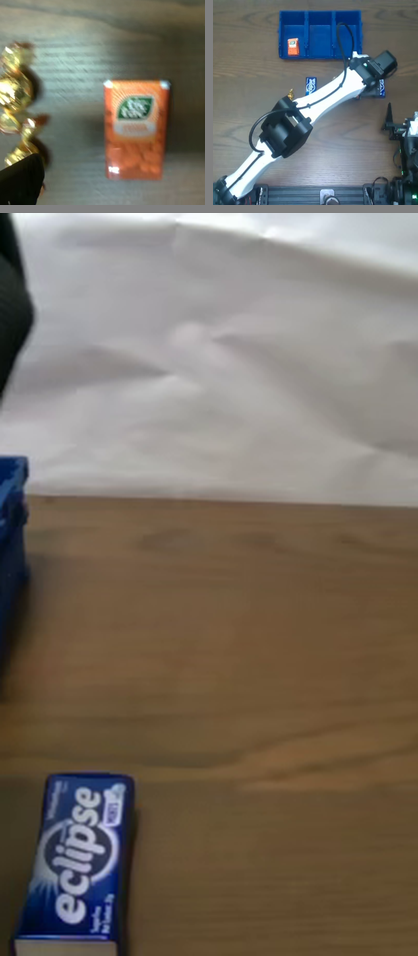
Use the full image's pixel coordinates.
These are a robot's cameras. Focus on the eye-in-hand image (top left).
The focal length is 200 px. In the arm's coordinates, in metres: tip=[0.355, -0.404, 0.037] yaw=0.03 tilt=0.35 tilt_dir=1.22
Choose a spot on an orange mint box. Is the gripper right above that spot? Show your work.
Orange mint box: at (134, 129)
Spot straight below the gripper: (125, 147)
Gap right in the picture ≈ 0.005 m
Gap up in the picture ≈ 0.012 m
Picture right, in the arm's axes = (cos(yaw), sin(yaw)) = (cos(0.03), sin(0.03)) = (1.000, 0.030)
Picture up, in the arm's axes = (-sin(yaw), cos(yaw)) = (-0.030, 1.000)
Move = gap right × picture right + gap up × picture up = 0.005 × (1.000, 0.030) + 0.012 × (-0.030, 1.000) = (0.005, 0.012) m
Target = tip + move = (0.355, -0.404) + (0.005, 0.012) = (0.360, -0.392) m
Distance to move = √(0.005² + 0.012²) = 0.013 m
Lined up (within 0.02 m)? 0.013 < 0.02, so yes
